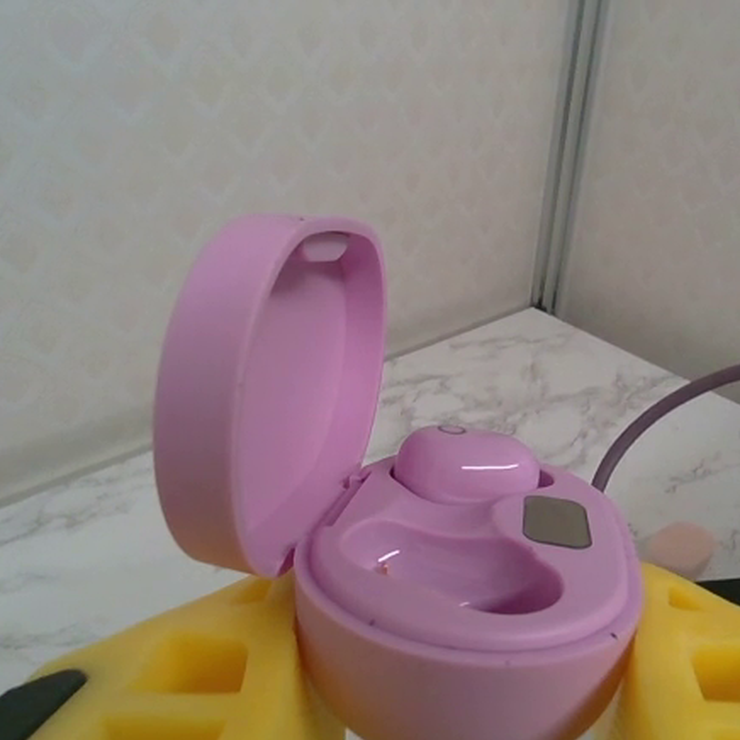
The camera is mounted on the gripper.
Cropping away the upper part of the picture bit by bit, which of the empty well at <438, 566> or the lid at <262, 396> is the last to remain?
the empty well
If the empty well at <438, 566> stays put and the lid at <262, 396> is nudged sideways toward it, is the lid at <262, 396> nudged left or right?
right
Between the claim that the lid at <262, 396> is further left than the empty well at <438, 566> and the claim that the empty well at <438, 566> is further left than the lid at <262, 396>, which is correct, the second claim or the first claim?
the first claim
